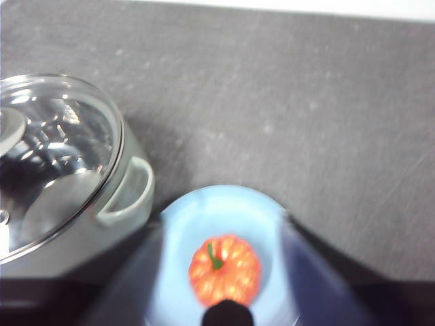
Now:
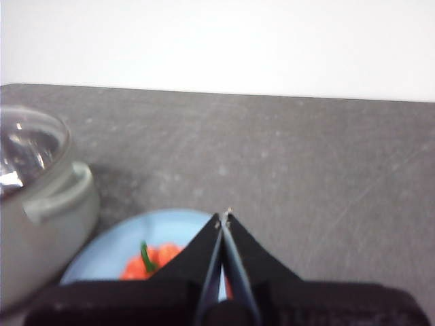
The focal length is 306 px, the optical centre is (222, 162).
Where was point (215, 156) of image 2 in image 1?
[259, 107]
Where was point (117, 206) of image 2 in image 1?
[166, 169]
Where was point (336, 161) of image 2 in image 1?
[393, 117]
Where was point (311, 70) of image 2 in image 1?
out of view
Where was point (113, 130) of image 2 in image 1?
[147, 67]
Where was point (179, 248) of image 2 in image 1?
[238, 238]
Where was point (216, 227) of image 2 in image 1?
on the gripper
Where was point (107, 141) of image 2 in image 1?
[143, 83]
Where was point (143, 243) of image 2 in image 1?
[208, 242]
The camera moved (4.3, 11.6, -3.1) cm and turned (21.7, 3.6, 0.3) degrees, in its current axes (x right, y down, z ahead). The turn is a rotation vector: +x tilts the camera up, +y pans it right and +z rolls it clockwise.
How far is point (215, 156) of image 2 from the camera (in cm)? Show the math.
Match in image 1: (259, 107)
Lens distortion: small
With the camera's turn undone = (259, 107) rotated by (-21.7, -3.6, -0.3) degrees = (240, 224)
Shift in y = 224 − 156 = 68 px
Pixels from centre = 224 − 162 = 62 px
Depth = (focal length × move down − pixels from centre × move ahead) / shift = (306 × 11.6 − 62 × (-3.1)) / 68 = (3549.6 − (-192.2)) / 68 = 3741.8 / 68 = 55.0 cm
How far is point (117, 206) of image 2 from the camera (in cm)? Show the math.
Match in image 1: (166, 169)
Lens distortion: small
With the camera's turn undone = (166, 169) rotated by (-21.7, -3.6, -0.3) degrees = (140, 293)
Shift in y = 293 − 206 = 87 px
Pixels from centre = 293 − 162 = 131 px
Depth = (focal length × move down − pixels from centre × move ahead) / shift = (306 × 11.6 − 131 × (-3.1)) / 87 = (3549.6 − (-406.1)) / 87 = 3955.7 / 87 = 45.5 cm
